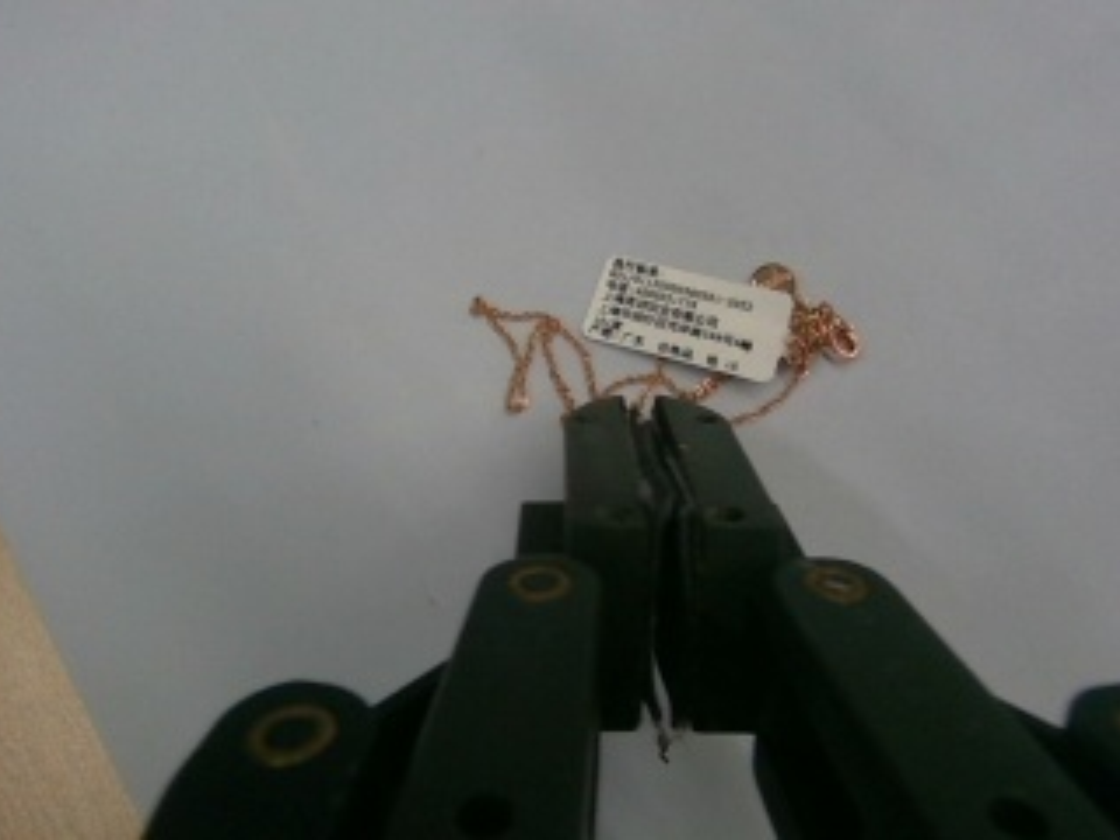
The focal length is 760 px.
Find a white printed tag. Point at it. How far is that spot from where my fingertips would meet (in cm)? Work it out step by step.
Where the fingertips would meet: at (635, 478), depth ≈ 11.2 cm
White printed tag: at (687, 320), depth ≈ 12.0 cm
Forward = object depth - fingertip depth = 12.0 - 11.2 = 0.8 cm
Right of the fingertips ≈ 0.9 cm
Down from the fingertips ≈ -2.4 cm
Straight-line distance = sqrt(forward^2 + right^2 + down^2) = sqrt(0.8^2 + 0.9^2 + (-2.4)^2) = 2.7 cm
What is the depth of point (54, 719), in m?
0.123
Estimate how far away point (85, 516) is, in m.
0.115
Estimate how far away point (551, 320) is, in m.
0.122
